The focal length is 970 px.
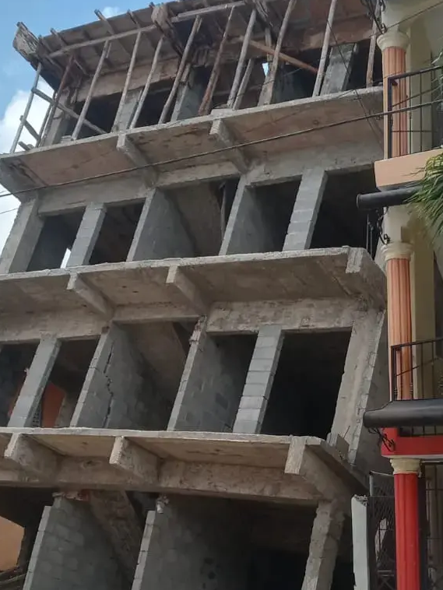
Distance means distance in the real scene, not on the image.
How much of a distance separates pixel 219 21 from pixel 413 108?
36.1 feet

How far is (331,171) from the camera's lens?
19.5 m

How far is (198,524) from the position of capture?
1887 cm

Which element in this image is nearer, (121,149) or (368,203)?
(368,203)

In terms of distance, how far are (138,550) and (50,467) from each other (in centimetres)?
270

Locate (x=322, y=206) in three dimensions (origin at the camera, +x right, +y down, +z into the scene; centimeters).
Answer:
(236, -206, 2296)

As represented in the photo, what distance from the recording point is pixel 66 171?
23.0 metres

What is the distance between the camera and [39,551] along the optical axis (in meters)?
18.8

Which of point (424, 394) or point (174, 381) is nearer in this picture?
point (424, 394)

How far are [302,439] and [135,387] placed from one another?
265 inches

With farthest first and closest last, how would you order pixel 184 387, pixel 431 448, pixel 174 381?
pixel 174 381 > pixel 184 387 > pixel 431 448

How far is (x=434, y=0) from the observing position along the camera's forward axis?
14489 mm

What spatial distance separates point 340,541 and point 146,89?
1172 centimetres

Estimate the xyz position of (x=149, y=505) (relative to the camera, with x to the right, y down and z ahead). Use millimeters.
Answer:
(-1480, 4305, 19668)

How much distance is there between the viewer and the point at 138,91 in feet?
78.4

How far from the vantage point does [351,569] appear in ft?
64.4

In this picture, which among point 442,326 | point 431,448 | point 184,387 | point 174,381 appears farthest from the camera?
point 174,381

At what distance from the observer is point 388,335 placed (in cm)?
1657

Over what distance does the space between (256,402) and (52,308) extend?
6.52 meters

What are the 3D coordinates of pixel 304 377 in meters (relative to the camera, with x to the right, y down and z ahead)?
(1.95, 1.95, 22.96)

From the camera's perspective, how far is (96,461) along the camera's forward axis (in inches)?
753

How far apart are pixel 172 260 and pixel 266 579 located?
7.80 m

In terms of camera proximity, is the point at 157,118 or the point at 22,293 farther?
the point at 157,118
